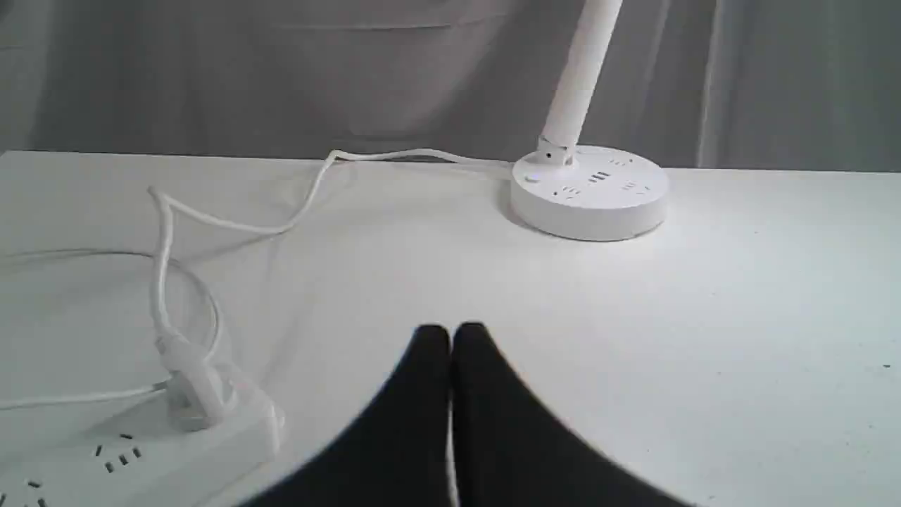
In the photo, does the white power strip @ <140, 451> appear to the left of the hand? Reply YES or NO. YES
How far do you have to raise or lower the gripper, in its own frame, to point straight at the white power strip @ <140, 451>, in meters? down 0.143
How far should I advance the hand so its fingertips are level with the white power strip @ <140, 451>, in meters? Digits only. 0.149
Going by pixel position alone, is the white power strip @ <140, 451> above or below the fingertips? below
